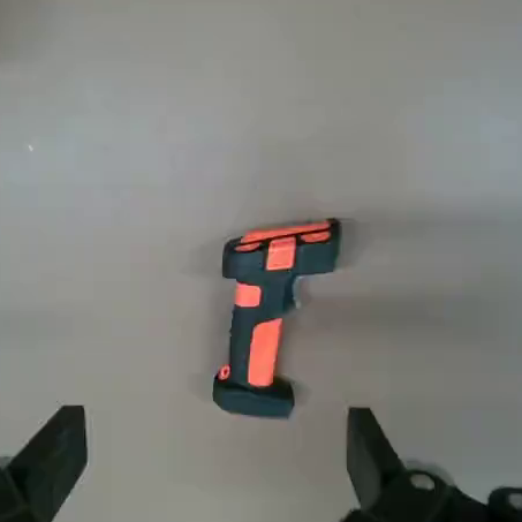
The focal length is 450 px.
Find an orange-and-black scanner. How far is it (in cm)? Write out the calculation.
Location: (267, 314)
Endpoints: (269, 418), (283, 226)
Apparent span = sqrt((283 - 269)**2 + (418 - 226)**2) = 193 px
Physical span ~ 18.4 cm
Depth = focal length * physical span / apparent span = 450 * 18.4 / 193 = 42.9 cm
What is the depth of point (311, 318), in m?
0.425
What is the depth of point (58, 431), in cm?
12.1
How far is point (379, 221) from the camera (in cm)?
40.5
